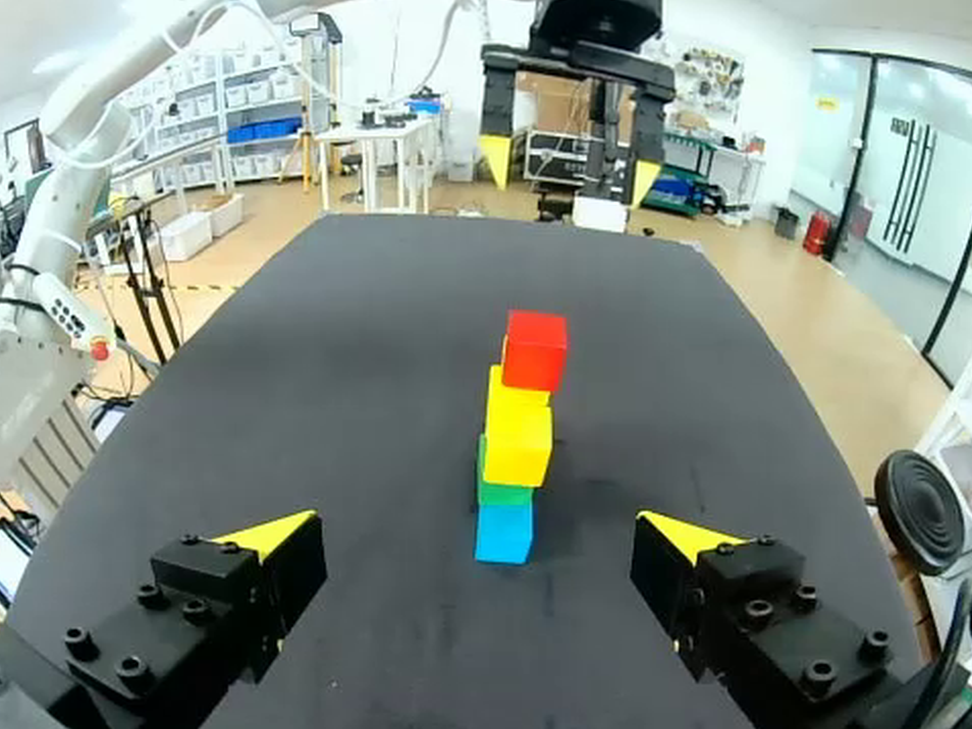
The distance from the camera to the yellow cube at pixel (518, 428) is 20.6 centimetres.
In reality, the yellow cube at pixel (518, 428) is 3.0 centimetres wide.
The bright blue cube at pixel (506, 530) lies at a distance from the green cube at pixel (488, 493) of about 2.3 centimetres.
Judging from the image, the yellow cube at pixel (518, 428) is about 4.2 centimetres long.
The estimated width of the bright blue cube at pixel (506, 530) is 3.0 centimetres.
